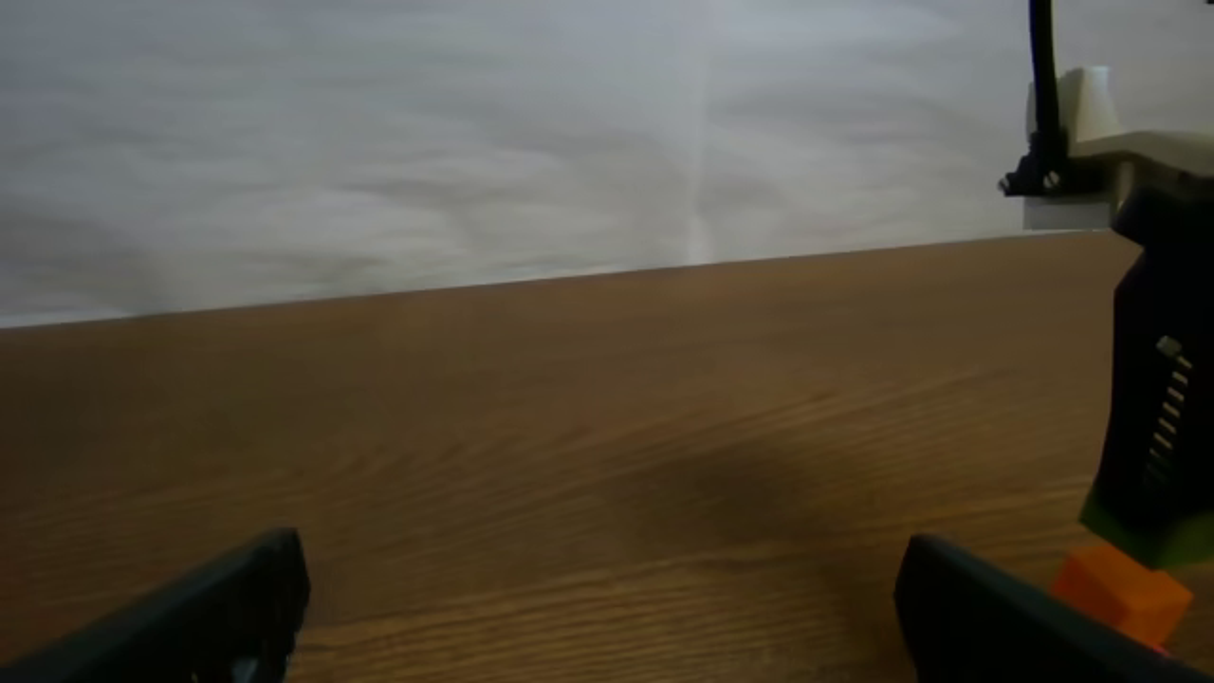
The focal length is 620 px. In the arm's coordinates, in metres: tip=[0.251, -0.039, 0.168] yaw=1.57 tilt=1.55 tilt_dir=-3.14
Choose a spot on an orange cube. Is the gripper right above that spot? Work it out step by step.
Orange cube: pixel (1123, 594)
Where the gripper would land: below the picture
Error right in the picture ≈ 0.182 m
Error up in the picture ≈ 0.093 m
Picture right, in the arm's axes = (cos(yaw), sin(yaw)) = (cos(1.57), sin(1.57)) = (0.001, 1.000)
Picture up, in the arm's axes = (-sin(yaw), cos(yaw)) = (-1.000, 0.001)
Move = error right · picture right + error up · picture up = 0.182 · (0.001, 1.000) + 0.093 · (-1.000, 0.001) = (-0.093, 0.182) m
New position = tip + move = (0.251, -0.039) + (-0.093, 0.182) = (0.158, 0.143) m
Distance to move = √((-0.093)² + 0.182²) = 0.204 m
Lined up (within 0.02 m)? 0.204 ≥ 0.02, so no
